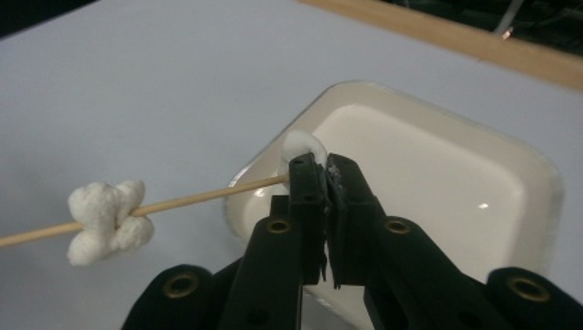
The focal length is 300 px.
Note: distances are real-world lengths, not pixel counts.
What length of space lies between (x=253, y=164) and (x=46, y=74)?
0.230 m

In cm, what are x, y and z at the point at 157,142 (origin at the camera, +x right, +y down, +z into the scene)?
(-9.6, -1.6, 21.4)

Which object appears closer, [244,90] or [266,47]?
[244,90]

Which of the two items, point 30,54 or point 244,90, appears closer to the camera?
point 244,90

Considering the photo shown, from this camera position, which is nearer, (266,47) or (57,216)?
(57,216)

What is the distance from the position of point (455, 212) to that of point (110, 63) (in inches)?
12.06

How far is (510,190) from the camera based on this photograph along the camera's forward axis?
18.1cm

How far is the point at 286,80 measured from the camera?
0.255 metres

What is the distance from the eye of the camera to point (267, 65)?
0.883 feet

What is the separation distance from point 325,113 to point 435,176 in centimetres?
8.6

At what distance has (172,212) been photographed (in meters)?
0.179

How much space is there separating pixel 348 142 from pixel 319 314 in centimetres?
11.2

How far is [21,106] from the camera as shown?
0.786 ft

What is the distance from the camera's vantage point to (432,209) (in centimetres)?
17.5

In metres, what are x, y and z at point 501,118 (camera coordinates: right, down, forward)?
(0.157, -0.034, 0.222)

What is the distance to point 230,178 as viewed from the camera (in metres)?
0.194

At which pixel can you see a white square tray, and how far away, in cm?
(543, 180), 17.0 cm

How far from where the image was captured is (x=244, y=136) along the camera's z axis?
8.48 inches
